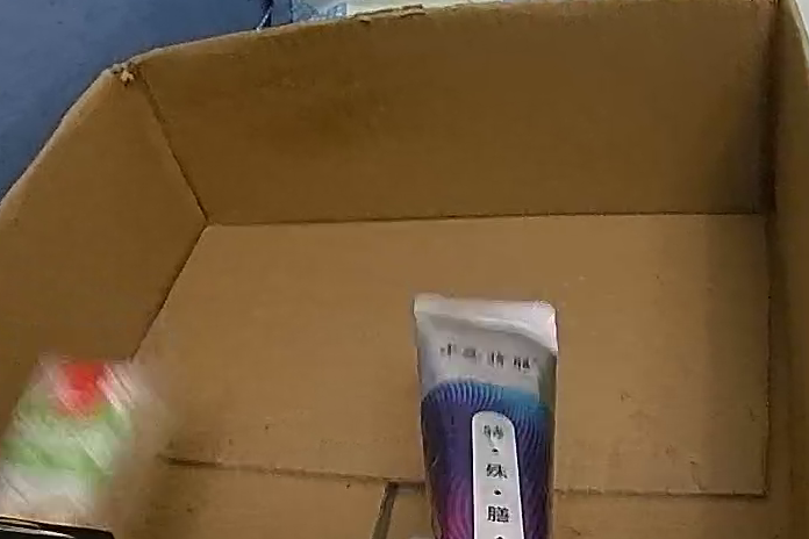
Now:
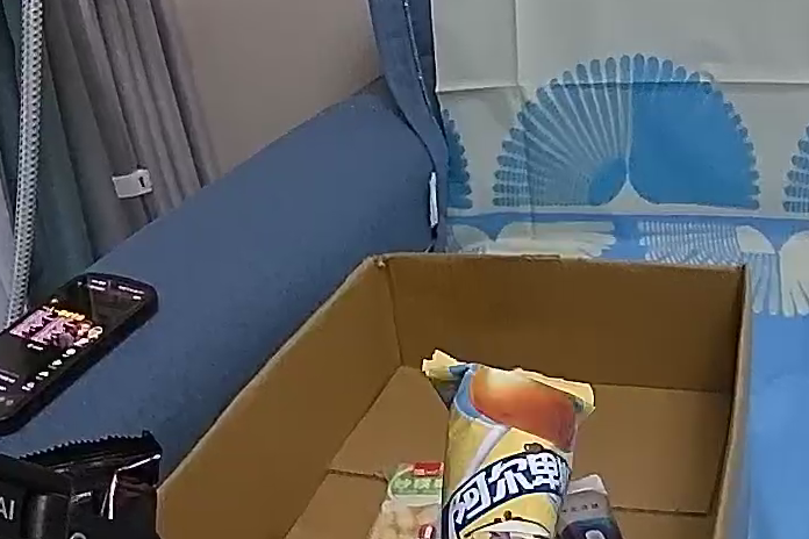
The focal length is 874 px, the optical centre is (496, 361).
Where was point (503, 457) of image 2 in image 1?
moved
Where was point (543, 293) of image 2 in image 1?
[408, 74]
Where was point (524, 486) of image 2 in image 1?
moved
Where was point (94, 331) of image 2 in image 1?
out of view
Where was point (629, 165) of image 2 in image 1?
out of view
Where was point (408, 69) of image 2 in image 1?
out of view
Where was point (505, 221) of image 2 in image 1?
out of view
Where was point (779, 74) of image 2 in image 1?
out of view
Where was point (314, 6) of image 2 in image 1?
out of view
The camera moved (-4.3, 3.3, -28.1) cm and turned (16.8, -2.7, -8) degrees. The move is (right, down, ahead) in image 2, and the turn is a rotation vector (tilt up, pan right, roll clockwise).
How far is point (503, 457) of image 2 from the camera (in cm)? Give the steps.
In image 1: it moved, so can't triangulate
Estimated depth ≈ 14.2 cm
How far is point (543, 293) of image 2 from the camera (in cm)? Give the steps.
In image 1: (408, 74)
Lens distortion: too large to triangulate
Estimated depth ≈ 62.8 cm
